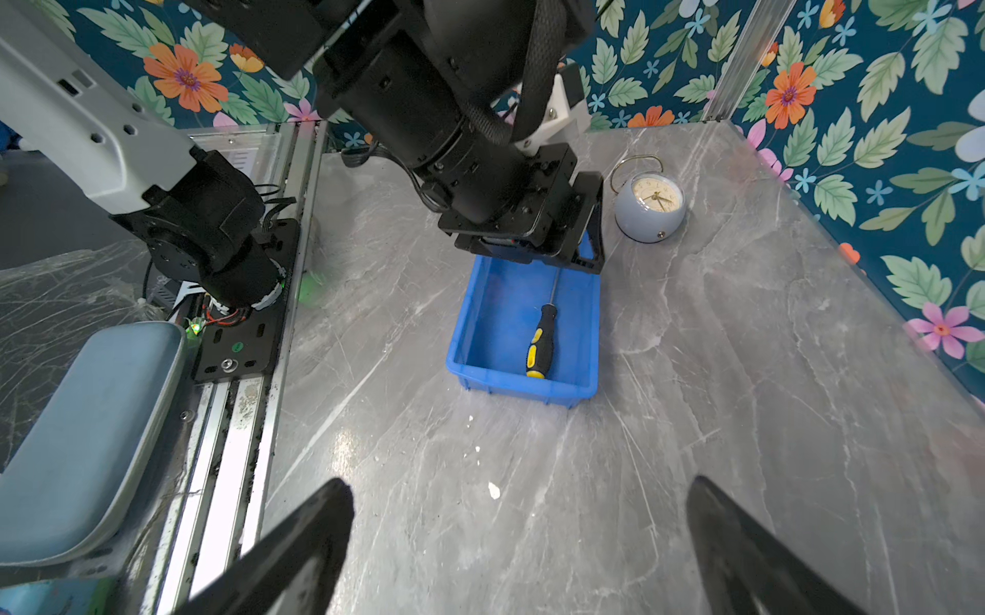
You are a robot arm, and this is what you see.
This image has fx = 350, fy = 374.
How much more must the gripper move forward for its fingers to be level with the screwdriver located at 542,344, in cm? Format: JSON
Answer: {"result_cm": 23.0}
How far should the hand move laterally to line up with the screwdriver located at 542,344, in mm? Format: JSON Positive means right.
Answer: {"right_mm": 32}
